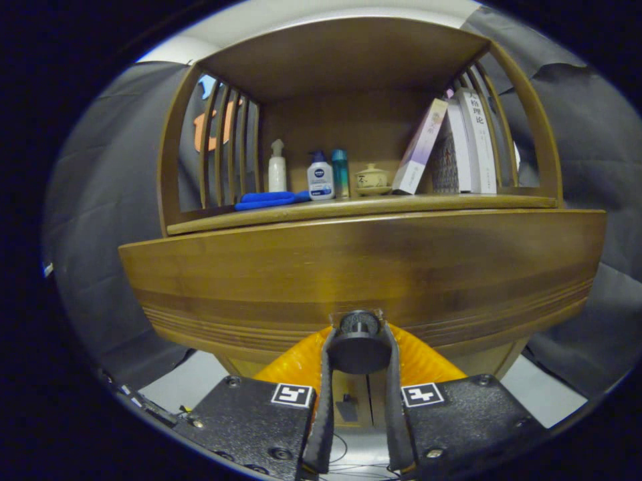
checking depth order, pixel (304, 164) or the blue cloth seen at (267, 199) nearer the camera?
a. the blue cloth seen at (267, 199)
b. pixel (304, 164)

a. the blue cloth seen at (267, 199)

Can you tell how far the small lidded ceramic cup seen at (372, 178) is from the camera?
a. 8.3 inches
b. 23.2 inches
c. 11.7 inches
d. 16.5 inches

d. 16.5 inches

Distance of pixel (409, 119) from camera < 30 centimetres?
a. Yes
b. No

b. No

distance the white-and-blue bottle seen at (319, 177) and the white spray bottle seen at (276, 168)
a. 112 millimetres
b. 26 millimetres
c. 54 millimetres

a. 112 millimetres

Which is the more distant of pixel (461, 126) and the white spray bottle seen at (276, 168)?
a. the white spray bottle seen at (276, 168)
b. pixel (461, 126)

a. the white spray bottle seen at (276, 168)

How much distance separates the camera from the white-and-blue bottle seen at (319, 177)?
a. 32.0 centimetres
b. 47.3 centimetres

b. 47.3 centimetres

